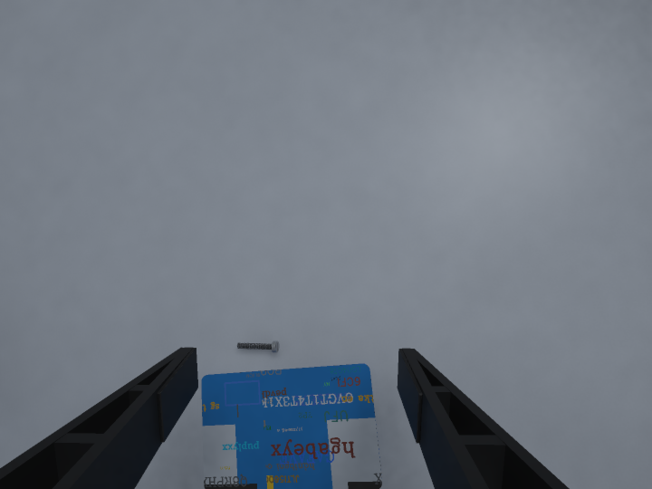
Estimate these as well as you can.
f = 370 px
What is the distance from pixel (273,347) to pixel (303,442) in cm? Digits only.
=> 4.6
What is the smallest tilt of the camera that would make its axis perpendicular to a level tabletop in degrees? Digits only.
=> 15
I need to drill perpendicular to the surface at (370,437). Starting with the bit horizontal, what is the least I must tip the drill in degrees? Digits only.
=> 90
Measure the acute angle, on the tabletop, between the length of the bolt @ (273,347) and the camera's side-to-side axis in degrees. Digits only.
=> 1
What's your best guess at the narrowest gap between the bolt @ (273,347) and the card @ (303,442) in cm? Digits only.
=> 0.8
